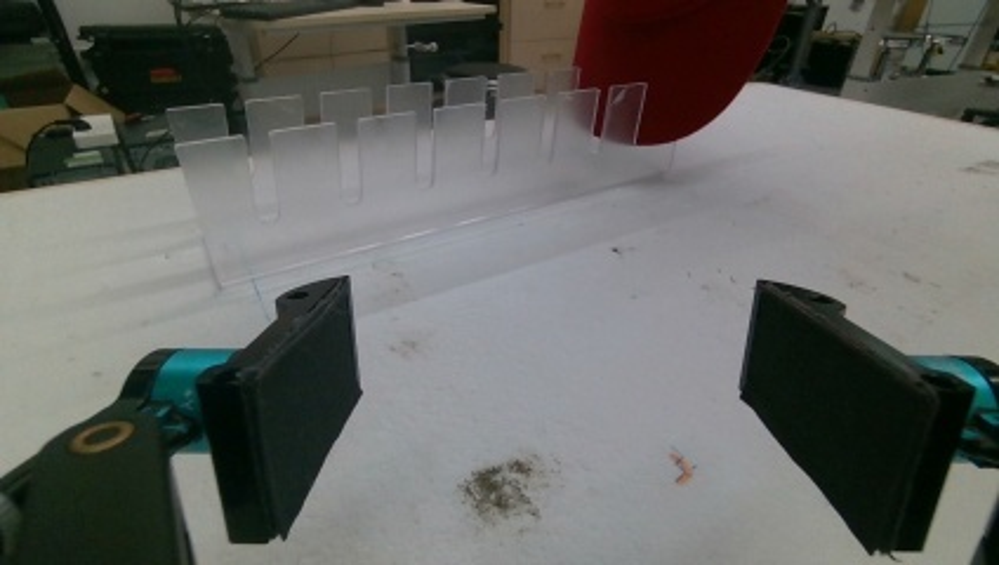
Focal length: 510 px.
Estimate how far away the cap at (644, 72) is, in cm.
31.0
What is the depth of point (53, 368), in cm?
18.6
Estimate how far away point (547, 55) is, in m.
2.86
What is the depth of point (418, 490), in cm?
14.6
